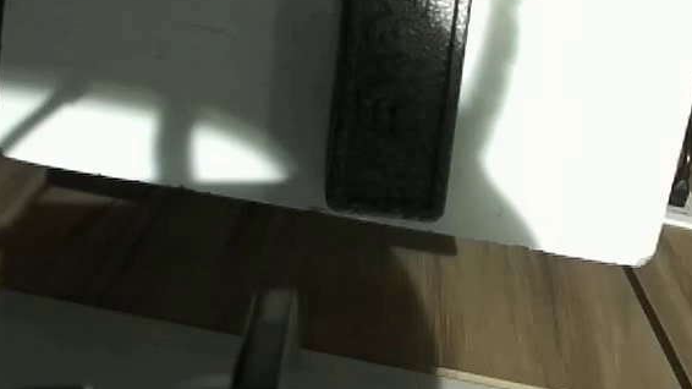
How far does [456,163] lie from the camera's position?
1.325 feet

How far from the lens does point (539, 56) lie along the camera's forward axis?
0.389 m

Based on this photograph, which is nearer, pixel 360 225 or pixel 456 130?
pixel 456 130

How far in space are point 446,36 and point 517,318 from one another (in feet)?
1.167

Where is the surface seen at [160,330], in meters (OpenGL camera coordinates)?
(-0.123, -0.091, -0.599)

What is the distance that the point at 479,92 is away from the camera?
0.396m

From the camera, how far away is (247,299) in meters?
0.653

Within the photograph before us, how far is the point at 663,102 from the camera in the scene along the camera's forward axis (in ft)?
1.262

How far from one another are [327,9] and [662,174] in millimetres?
164

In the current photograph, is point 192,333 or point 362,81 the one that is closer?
point 362,81

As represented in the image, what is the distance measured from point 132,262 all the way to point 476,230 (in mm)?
348

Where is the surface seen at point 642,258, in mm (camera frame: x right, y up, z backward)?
(133, -29, -397)

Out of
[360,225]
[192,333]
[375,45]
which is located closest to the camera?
[375,45]

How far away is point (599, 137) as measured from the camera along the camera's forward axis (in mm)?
392

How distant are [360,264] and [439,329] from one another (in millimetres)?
102

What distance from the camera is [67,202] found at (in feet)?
2.440

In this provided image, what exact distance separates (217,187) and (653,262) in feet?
1.781

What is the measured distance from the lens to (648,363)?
0.656 meters

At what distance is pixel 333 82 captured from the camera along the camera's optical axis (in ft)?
1.325

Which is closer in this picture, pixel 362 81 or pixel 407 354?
pixel 362 81

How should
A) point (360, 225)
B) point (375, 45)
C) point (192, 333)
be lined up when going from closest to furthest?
point (375, 45) → point (192, 333) → point (360, 225)

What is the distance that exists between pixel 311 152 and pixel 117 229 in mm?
348

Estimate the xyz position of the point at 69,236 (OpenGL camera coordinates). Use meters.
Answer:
(-0.211, -0.033, -0.694)
